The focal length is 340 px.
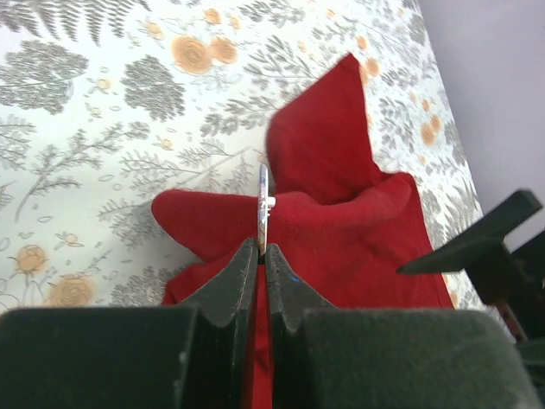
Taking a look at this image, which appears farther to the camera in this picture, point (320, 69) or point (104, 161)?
point (320, 69)

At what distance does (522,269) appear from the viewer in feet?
0.94

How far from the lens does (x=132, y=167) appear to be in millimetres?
296

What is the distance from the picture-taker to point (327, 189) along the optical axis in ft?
1.40

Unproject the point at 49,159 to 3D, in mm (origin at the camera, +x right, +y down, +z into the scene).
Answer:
(-175, -35, 259)

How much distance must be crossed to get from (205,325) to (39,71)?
0.31 meters

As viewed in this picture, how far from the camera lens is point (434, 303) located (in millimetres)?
542

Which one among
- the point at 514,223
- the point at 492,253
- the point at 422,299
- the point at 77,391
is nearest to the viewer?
the point at 77,391

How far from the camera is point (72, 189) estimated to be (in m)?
0.27

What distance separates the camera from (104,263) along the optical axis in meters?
0.27

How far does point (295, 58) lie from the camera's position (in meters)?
0.43

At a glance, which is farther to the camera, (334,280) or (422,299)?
(422,299)

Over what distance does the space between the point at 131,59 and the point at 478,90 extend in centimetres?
61.9

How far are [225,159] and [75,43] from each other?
0.16 meters

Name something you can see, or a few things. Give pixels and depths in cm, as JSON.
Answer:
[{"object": "brooch", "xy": [263, 206], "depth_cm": 14.0}, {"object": "peak", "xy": [328, 154], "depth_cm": 43.7}]

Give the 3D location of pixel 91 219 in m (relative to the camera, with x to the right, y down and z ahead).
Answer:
(-0.148, 0.012, 0.272)

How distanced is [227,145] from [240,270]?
264 millimetres

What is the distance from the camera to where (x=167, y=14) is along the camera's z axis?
1.096 feet
